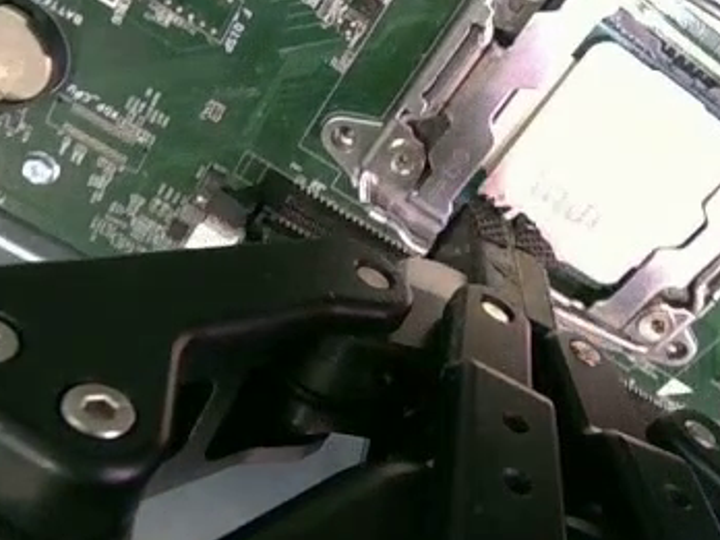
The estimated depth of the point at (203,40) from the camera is 16.9 cm.
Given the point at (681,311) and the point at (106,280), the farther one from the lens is the point at (681,311).
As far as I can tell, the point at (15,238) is 19.7 cm from the camera.
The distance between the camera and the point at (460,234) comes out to 14.9 cm.
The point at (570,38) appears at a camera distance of 15.0 cm.
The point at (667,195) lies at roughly 16.4 cm from the camera.
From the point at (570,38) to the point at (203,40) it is 7.2 cm.
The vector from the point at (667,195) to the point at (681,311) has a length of 3.1 cm.
